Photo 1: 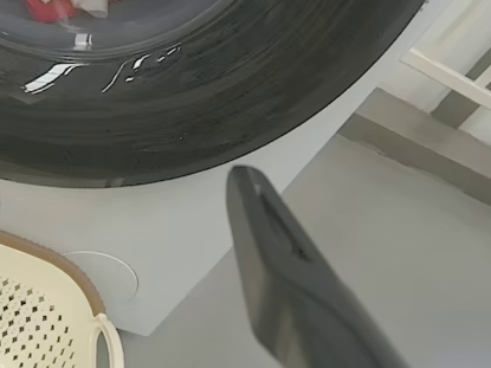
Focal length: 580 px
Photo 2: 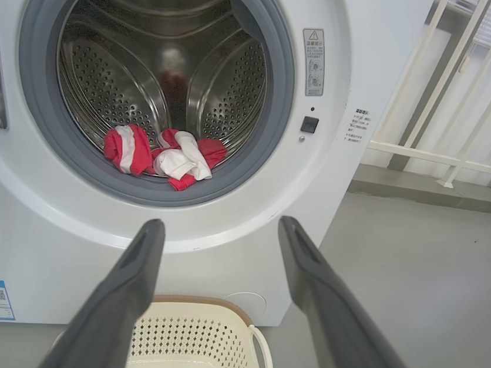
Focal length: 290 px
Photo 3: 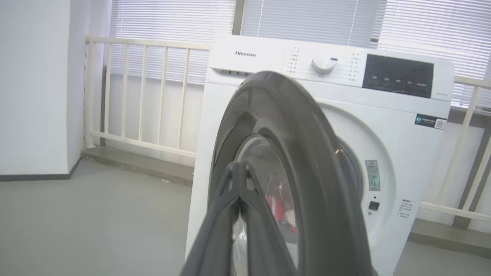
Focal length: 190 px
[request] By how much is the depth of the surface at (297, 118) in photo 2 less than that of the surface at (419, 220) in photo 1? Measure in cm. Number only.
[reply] 97.7
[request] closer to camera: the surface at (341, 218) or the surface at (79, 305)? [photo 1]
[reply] surface at (79, 305)
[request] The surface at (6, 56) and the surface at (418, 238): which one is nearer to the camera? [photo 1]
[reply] surface at (6, 56)
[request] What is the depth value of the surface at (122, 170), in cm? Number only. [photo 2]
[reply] 40.1
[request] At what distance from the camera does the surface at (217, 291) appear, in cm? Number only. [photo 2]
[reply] 50.5
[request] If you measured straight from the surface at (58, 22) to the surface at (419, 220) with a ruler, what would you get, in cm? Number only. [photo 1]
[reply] 110.2
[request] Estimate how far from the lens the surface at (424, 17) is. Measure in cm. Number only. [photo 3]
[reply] 95.2
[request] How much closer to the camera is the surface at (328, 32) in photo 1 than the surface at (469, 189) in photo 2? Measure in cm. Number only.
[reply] 113.0
